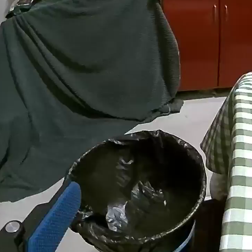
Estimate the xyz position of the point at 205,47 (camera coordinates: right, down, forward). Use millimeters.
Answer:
(471, -482, 1176)

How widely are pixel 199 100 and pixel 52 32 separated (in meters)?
1.063

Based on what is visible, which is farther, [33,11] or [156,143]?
[33,11]

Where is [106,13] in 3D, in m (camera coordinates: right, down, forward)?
(-0.133, -0.629, 1.096)

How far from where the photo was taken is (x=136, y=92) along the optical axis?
131.0 cm

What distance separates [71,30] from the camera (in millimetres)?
1157

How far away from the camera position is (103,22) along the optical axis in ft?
3.688

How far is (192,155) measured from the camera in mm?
326

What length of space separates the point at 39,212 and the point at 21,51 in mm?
1403

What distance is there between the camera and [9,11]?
45.56 inches

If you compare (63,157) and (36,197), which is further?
(63,157)

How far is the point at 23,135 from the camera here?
1239mm

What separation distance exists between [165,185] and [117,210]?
10.4 centimetres

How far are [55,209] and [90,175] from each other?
293 mm

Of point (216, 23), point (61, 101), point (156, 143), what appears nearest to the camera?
point (156, 143)

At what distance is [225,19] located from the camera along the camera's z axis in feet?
3.469

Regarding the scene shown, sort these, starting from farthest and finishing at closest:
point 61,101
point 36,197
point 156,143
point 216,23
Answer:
point 61,101, point 216,23, point 36,197, point 156,143

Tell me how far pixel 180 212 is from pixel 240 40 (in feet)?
3.946

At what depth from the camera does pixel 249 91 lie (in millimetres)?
335

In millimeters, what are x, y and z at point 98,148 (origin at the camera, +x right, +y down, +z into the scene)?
(-52, 40, 392)

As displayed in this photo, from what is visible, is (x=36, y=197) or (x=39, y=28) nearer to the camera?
(x=36, y=197)

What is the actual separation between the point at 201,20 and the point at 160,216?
3.696 ft

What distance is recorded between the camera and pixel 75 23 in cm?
113.5
